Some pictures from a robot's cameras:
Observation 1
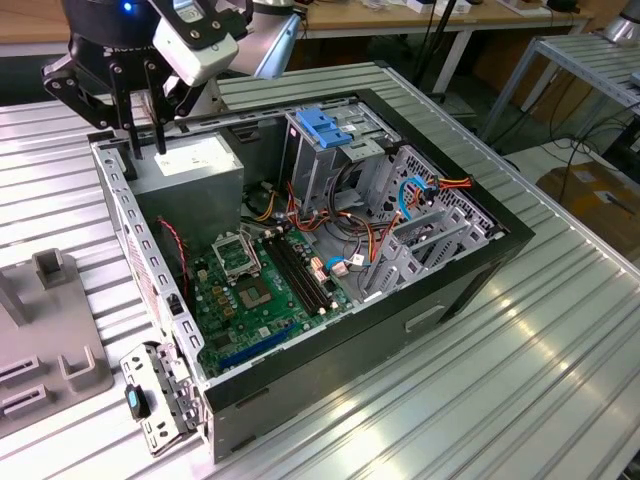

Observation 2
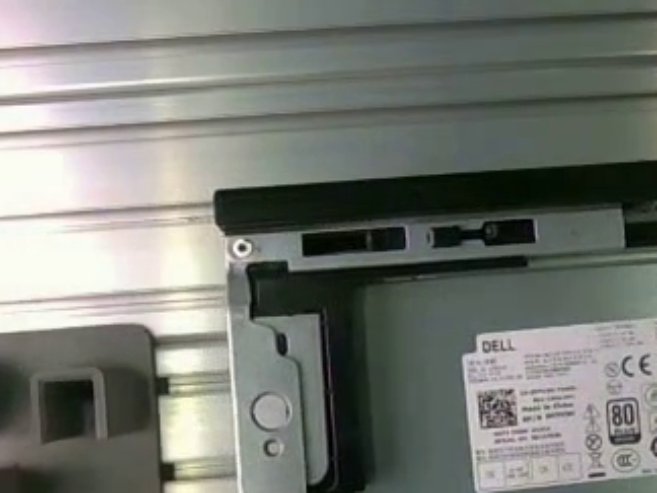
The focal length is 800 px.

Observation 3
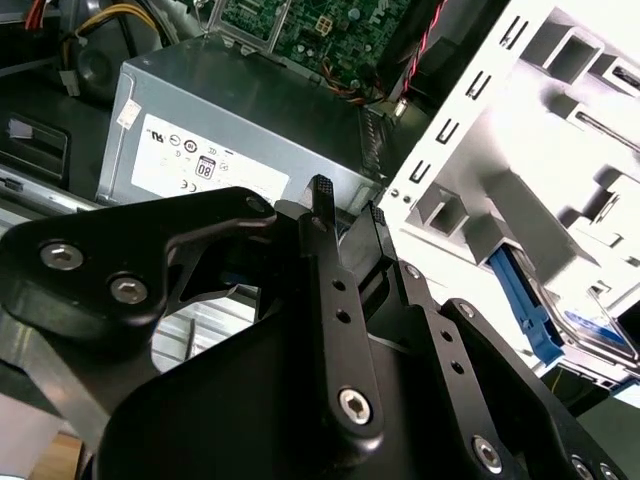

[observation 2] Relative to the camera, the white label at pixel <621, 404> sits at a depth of 21 centimetres.
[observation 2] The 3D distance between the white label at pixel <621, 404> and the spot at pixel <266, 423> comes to 10 centimetres.
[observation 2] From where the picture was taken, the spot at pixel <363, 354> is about 21 centimetres away.
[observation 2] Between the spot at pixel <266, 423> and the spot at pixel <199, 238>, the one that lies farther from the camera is the spot at pixel <199, 238>.
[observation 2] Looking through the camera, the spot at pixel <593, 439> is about 21 centimetres away.
